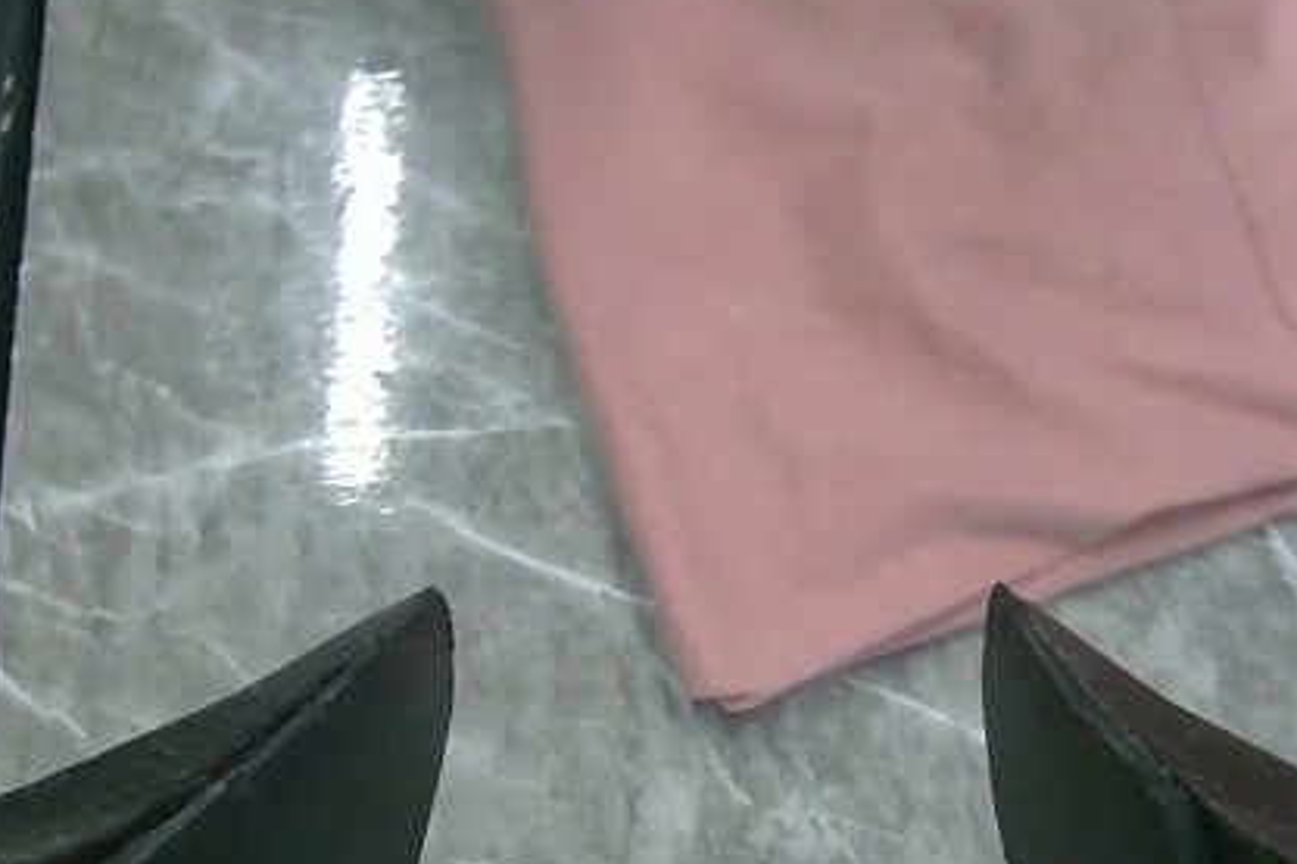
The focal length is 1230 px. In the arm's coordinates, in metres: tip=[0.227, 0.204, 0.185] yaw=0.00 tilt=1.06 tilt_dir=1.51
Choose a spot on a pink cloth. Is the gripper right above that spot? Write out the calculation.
Pink cloth: pixel (1086, 154)
Where the gripper would land: (676, 661)
Offset right in the image ≈ 0.106 m
Offset up in the image ≈ 0.131 m
Image right, in the arm's axes = (cos(yaw), sin(yaw)) = (cos(0.00), sin(0.00)) = (1.000, 0.000)
Image up, in the arm's axes = (-sin(yaw), cos(yaw)) = (0.000, 1.000)
Move = offset right × image right + offset up × image up = 0.106 × (1.000, 0.000) + 0.131 × (0.000, 1.000) = (0.106, 0.131) m
New position = tip + move = (0.227, 0.204) + (0.106, 0.131) = (0.333, 0.335) m
Length of the move = √(0.106² + 0.131²) = 0.169 m
Lined up (within 0.02 m)? 0.169 ≥ 0.02, so no
